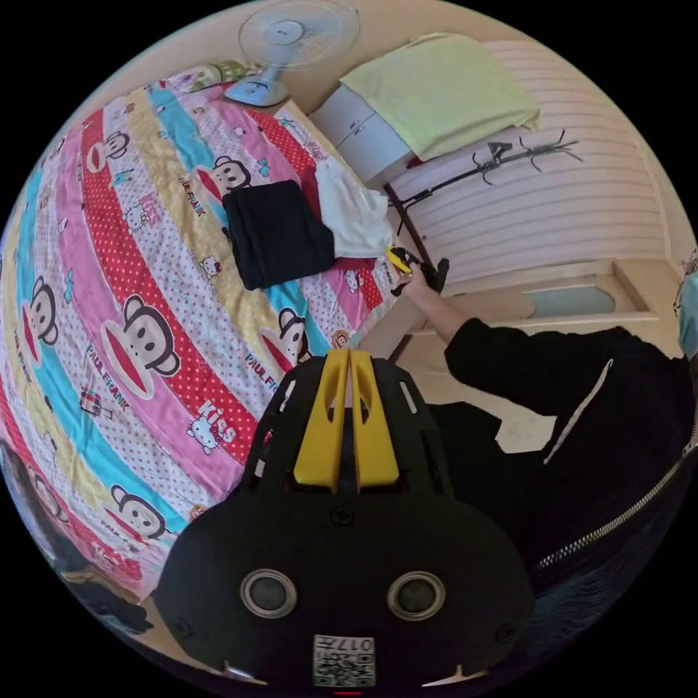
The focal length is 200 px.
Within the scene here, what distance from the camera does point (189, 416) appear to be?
373 millimetres

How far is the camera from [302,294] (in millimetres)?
588

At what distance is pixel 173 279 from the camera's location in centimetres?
35.4

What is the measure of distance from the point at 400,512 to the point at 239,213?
0.625 m

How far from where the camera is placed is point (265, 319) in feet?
1.689

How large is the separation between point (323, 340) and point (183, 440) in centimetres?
48.2

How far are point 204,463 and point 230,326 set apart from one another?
1.122 feet

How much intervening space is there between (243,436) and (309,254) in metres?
0.521

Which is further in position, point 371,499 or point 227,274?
point 227,274

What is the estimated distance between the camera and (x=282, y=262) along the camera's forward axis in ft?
1.606

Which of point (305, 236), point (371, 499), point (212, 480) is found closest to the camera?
point (371, 499)

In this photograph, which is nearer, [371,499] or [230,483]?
[371,499]

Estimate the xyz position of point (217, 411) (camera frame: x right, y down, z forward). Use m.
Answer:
(-0.318, 0.132, 0.418)

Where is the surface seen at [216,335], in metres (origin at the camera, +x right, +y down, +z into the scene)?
(-0.324, -0.050, 0.431)

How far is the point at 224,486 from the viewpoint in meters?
0.390

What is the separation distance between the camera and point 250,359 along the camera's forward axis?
48.7cm

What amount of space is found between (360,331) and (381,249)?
0.328 meters

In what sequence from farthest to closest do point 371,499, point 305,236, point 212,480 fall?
point 305,236 > point 212,480 > point 371,499

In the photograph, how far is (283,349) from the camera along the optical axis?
549mm

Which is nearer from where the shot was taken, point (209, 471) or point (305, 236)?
point (209, 471)

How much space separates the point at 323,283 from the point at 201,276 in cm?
37.1

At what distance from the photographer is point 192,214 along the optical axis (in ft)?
1.184

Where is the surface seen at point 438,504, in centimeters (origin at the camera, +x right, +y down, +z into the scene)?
(2.6, 4.3, 4.8)
